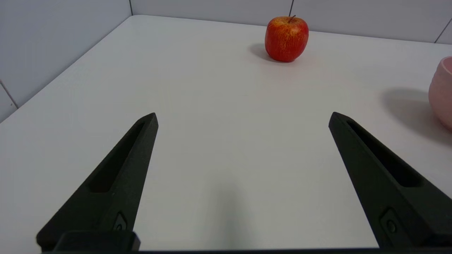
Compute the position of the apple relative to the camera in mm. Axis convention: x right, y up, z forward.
[101, 171, 392]
